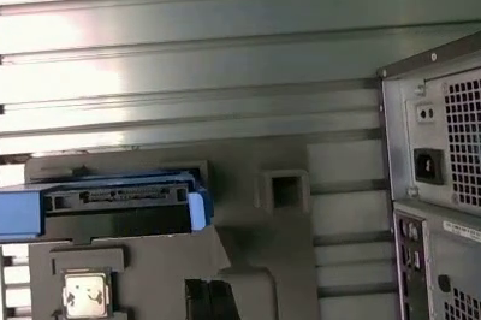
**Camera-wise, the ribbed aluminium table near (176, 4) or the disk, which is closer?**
The disk

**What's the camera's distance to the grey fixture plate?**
14 in

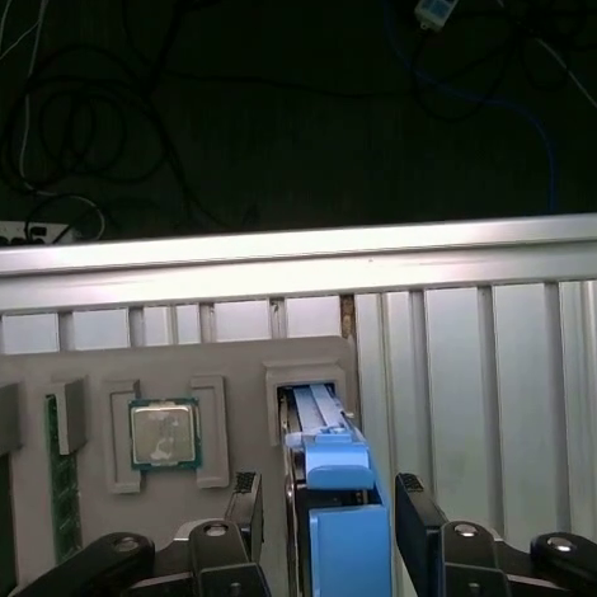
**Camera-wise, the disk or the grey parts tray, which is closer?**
The disk

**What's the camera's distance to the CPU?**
10 in

